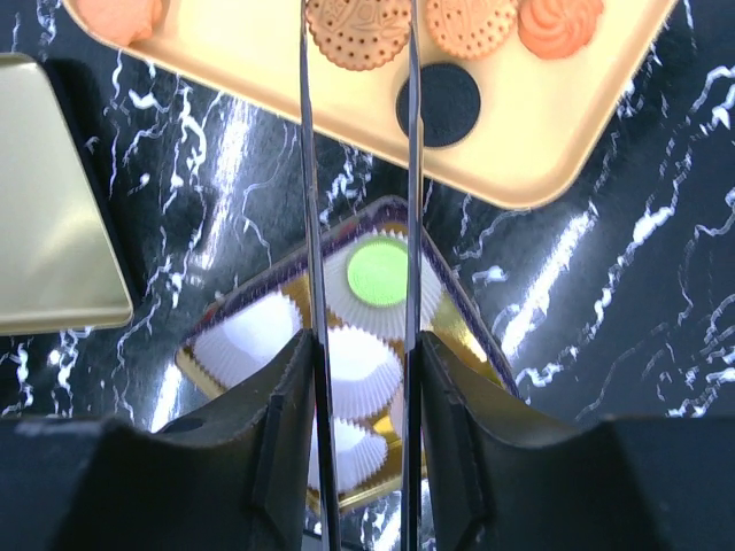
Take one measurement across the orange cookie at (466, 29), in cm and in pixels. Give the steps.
Actual size ≈ 4.2 cm
Endpoints: (430, 29), (510, 29)
Size in pixels = 510 − 430 = 80 px
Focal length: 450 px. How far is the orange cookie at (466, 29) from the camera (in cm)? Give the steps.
Distance = focal length × actual size ÷ size in pixels = 450 × 4.2 ÷ 80 = 23.6 cm
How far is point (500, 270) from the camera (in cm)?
30.0
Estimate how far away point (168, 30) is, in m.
0.250
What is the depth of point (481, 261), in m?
0.298
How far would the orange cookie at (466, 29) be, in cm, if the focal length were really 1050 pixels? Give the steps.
Distance = focal length × actual size ÷ size in pixels = 1050 × 4.2 ÷ 80 = 55.1 cm
